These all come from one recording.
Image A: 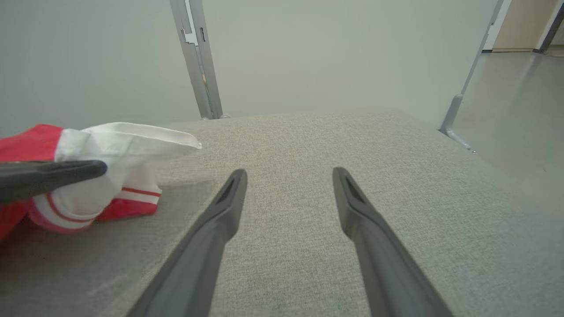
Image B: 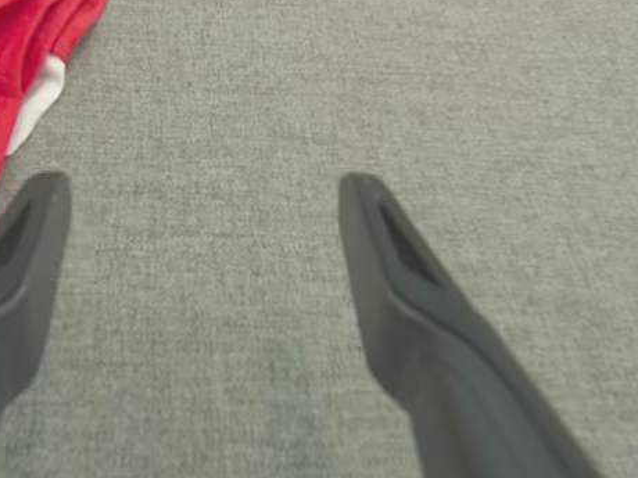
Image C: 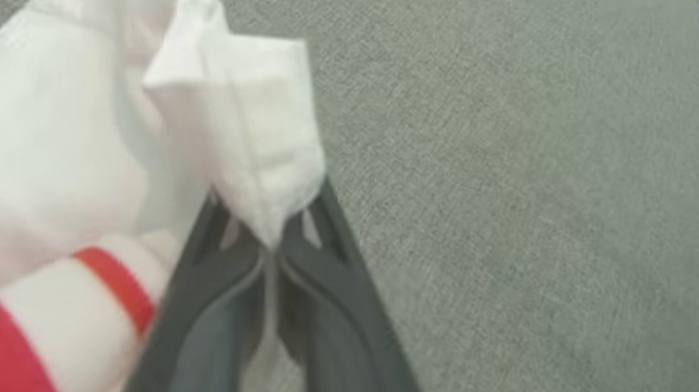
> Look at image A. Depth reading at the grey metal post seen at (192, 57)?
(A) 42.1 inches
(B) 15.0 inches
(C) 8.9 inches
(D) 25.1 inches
(D) 25.1 inches
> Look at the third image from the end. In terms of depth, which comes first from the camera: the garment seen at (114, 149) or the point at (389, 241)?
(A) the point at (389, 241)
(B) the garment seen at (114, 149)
(A) the point at (389, 241)
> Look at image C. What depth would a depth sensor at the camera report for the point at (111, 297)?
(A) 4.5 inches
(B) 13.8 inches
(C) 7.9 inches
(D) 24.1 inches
(A) 4.5 inches
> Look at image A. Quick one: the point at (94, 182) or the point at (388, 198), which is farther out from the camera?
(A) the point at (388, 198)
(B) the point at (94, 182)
(A) the point at (388, 198)
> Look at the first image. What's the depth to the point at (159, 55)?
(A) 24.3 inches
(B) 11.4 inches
(A) 24.3 inches
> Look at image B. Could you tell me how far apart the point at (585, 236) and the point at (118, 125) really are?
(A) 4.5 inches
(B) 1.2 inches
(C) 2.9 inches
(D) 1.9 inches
(A) 4.5 inches
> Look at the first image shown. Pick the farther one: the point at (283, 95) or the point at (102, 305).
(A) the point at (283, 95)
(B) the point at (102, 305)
(A) the point at (283, 95)
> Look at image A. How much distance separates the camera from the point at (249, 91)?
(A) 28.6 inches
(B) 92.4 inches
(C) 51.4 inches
(A) 28.6 inches
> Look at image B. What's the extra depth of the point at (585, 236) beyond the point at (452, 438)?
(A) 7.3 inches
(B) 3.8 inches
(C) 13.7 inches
(B) 3.8 inches
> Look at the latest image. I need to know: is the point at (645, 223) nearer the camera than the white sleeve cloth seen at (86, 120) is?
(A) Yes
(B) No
(B) No
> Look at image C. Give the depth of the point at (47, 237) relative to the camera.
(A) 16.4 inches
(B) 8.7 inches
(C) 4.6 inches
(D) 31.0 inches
(C) 4.6 inches
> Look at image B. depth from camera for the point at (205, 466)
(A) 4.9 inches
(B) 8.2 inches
(A) 4.9 inches
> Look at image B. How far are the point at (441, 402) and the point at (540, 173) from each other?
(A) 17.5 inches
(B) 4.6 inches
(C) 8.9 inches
(B) 4.6 inches
